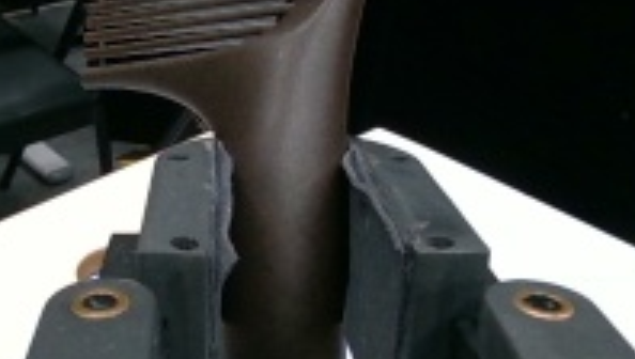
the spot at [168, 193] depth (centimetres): 9.1
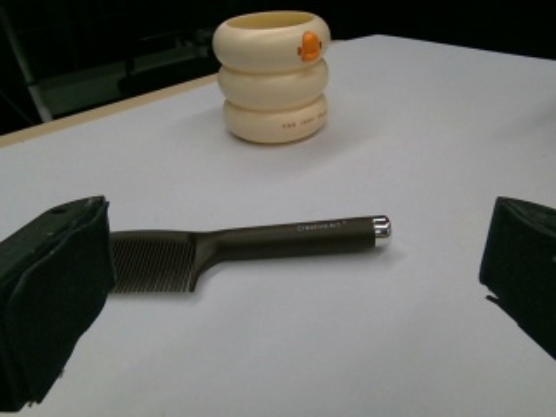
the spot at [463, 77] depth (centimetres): 48.5
